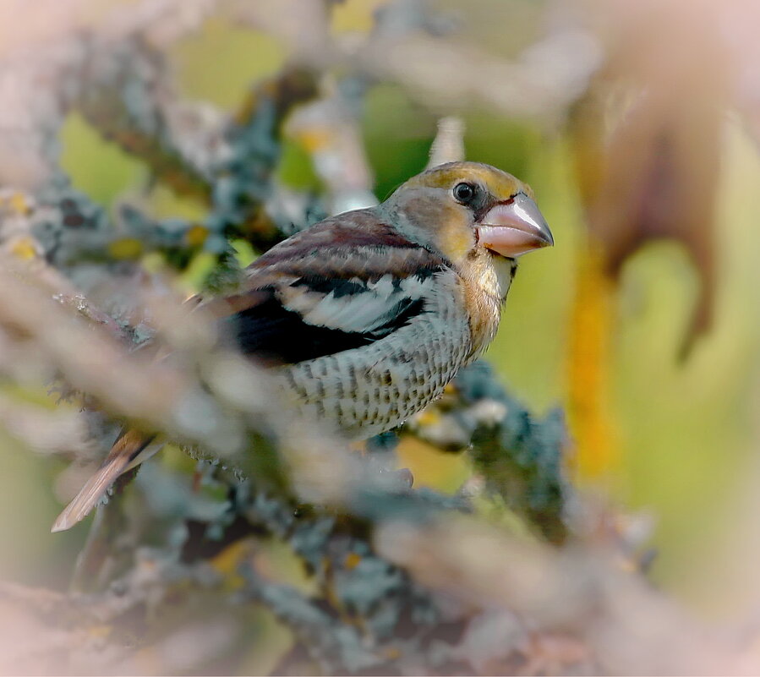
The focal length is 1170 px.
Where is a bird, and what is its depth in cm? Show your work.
Location: (373, 307)
Endpoints: (51, 530), (535, 202)
Span in pixels = √((535 - 51)² + (530 - 202)²) = 585 px
Actual span ≈ 16.5 cm
Depth = focal length × actual span / span in pixels = 1170 × 16.5 / 585 = 33.0 cm
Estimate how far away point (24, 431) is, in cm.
42.7
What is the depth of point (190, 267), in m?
0.45
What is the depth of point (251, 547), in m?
0.43
